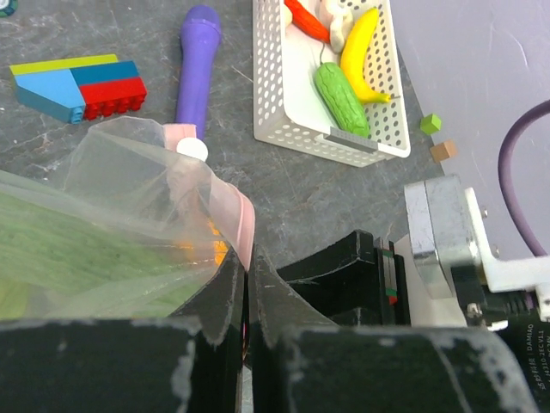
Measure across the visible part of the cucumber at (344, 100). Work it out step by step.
True size ≈ 4.2 cm
Edge pixels: (329, 109), (355, 94)
Size in pixels = √((355 − 329)² + (109 − 94)²) = 30 px
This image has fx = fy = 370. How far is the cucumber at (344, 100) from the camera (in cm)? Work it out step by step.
Depth = focal length × true size / size in pixels = 370 × 4.2 / 30 = 51.8 cm
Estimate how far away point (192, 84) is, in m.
0.409
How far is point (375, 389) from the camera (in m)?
0.030
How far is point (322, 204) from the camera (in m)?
0.507
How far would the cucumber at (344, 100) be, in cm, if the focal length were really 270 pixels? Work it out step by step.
Depth = focal length × true size / size in pixels = 270 × 4.2 / 30 = 37.8 cm
